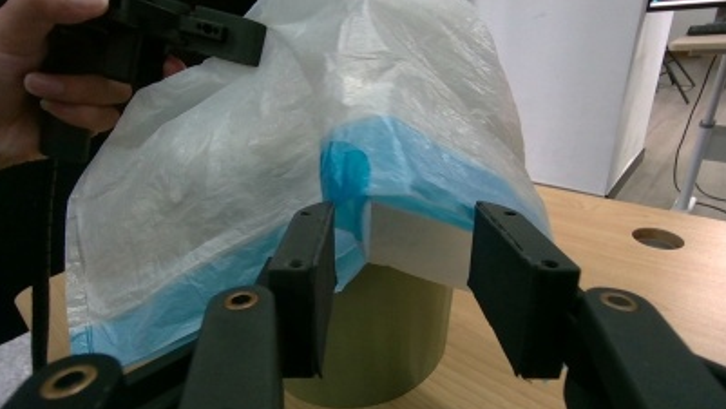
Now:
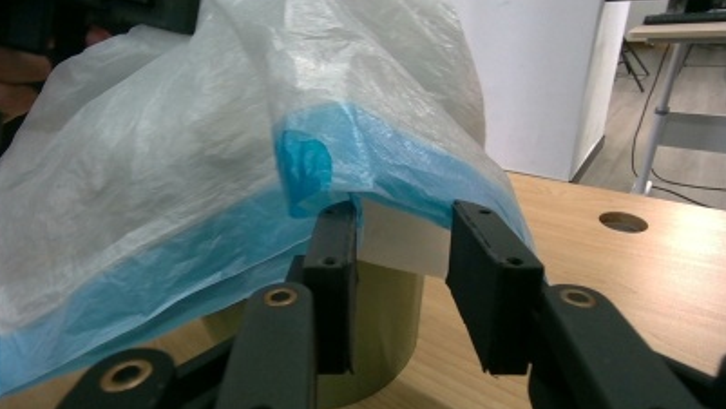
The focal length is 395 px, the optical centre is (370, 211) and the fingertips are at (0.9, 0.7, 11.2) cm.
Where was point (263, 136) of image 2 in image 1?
[315, 154]
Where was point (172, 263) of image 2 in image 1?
[242, 269]
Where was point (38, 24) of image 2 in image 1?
[128, 56]
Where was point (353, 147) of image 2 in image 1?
[392, 156]
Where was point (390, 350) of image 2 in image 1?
[417, 355]
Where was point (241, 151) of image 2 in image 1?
[301, 170]
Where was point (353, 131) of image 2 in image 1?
[393, 141]
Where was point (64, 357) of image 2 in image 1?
[152, 346]
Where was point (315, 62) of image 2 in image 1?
[363, 81]
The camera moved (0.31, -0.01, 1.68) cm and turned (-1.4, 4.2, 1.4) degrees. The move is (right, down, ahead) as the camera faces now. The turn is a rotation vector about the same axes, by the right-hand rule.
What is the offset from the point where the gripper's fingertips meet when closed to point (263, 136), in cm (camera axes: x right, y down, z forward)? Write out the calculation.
Same point in image 1: (315, 154)
Lens distortion: small
With the camera's turn undone = (315, 154) rotated by (1.4, -4.2, -1.4) degrees = (283, 145)
Parallax in x = 283 - 263 = 20 px
Pixels from centre = 283 - 370 = -87 px
Depth = (focal length * move right - pixels from centre * move ahead) / parallax = (395 * 0.31 - (-87) * 1.68) / 20 = (122.45 - (-146.16)) / 20 = 268.61 / 20 = 13.4 cm
Right of the camera = (x - centre x) * depth / focal length = (263 - 370) * 13.4 / 395 = -3.6 cm
Down from the camera = (y - centre y) * depth / focal length = (136 - 211) * 13.4 / 395 = -2.5 cm
Offset = (right, down, depth) - fingertips = (-3.6, -2.5, 13.4) - (0.9, 0.7, 11.2) = (-4.5, -3.2, 2.2) cm
Is that point where the fingertips would close? no
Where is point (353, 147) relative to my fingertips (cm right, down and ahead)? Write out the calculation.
Same point in image 1: (392, 156)
Lens distortion: small
With the camera's turn undone = (392, 156) rotated by (1.4, -4.2, -1.4) degrees = (362, 146)
Parallax in x = 362 - 353 = 9 px, too small to triangulate
Estimated depth: about 9.8 cm
Right of the camera = (x - centre x) * depth / focal length = (353 - 370) * 9.8 / 395 = -0.4 cm
Down from the camera = (y - centre y) * depth / focal length = (147 - 211) * 9.8 / 395 = -1.6 cm
Offset = (right, down, depth) - fingertips = (-0.4, -1.6, 9.8) - (0.9, 0.7, 11.2) = (-1.3, -2.3, -1.4) cm
Is that point where the fingertips would close? no
